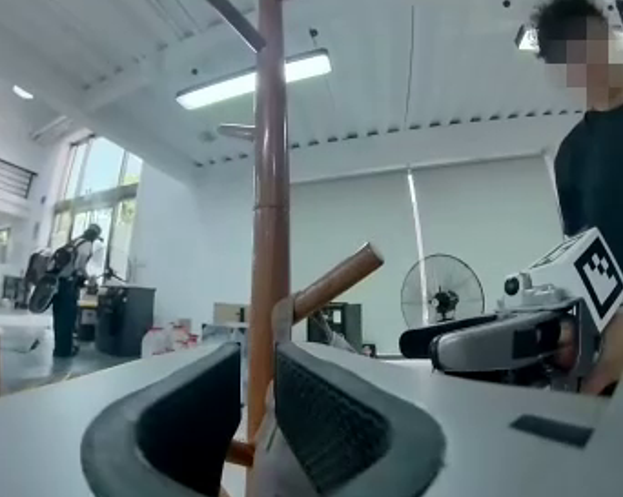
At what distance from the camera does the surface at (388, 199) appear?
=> 3.11 m
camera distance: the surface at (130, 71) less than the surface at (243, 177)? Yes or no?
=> yes
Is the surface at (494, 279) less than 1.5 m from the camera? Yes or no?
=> no
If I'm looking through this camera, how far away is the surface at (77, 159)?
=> 4.01 m
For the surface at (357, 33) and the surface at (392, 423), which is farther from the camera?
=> the surface at (357, 33)
